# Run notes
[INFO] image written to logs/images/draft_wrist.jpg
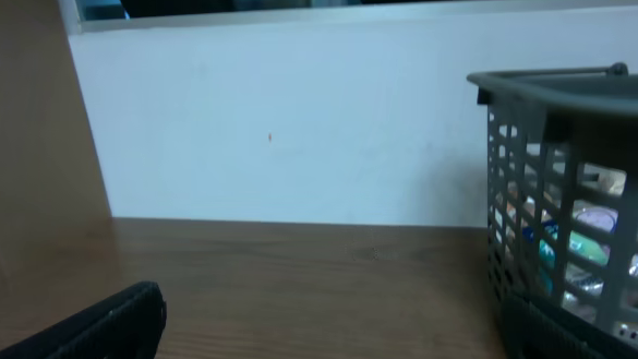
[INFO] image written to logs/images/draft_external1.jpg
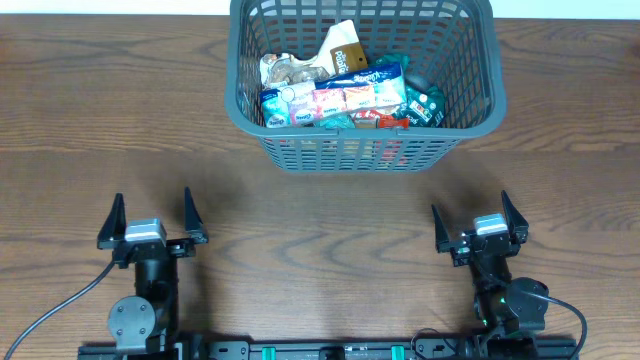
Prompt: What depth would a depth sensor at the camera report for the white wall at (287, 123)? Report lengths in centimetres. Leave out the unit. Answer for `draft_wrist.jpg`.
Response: 62.6

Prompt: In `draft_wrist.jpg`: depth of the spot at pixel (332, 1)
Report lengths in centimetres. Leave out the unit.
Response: 57.2

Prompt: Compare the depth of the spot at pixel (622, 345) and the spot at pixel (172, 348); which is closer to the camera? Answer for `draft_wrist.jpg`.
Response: spot at pixel (622, 345)

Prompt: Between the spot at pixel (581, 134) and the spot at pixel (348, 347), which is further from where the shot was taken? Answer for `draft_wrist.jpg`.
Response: spot at pixel (348, 347)

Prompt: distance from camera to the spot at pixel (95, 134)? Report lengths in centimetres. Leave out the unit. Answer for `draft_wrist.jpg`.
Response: 69.7

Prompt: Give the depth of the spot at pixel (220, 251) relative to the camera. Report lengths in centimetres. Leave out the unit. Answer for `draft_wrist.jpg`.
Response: 59.3

